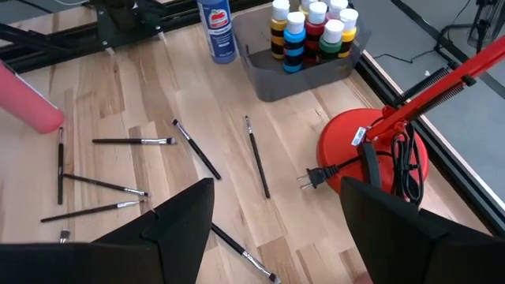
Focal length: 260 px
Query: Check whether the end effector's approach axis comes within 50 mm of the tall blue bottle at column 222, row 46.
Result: nope
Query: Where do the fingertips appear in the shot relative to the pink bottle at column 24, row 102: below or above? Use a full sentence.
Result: In the shot, the fingertips are below the pink bottle at column 24, row 102.
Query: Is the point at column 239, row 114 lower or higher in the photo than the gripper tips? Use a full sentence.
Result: In the photo, the point at column 239, row 114 appears higher than the gripper tips.
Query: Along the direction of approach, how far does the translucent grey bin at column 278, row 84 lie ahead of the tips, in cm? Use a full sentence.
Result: In the gripper's forward direction, the gap from the tips to the translucent grey bin at column 278, row 84 measures 30.5 cm.
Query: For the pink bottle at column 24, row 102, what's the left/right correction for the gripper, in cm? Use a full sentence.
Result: The left/right displacement of the pink bottle at column 24, row 102 relative to the tool tip is 35.2 cm to the left.
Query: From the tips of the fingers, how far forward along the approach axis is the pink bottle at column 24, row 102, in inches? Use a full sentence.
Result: In the pointing direction, the distance still to close between the jaws and the pink bottle at column 24, row 102 is 10.6 in.
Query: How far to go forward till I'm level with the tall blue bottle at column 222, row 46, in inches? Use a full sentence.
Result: The tall blue bottle at column 222, row 46 lies ahead of the gripper tips, along the gripper axis, by 14.9 in.
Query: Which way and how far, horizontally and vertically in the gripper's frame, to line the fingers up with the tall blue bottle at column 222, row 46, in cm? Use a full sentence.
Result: To center the tall blue bottle at column 222, row 46 on the tool axis, the gripper moves 7.3 cm to the left and 5.6 cm up.
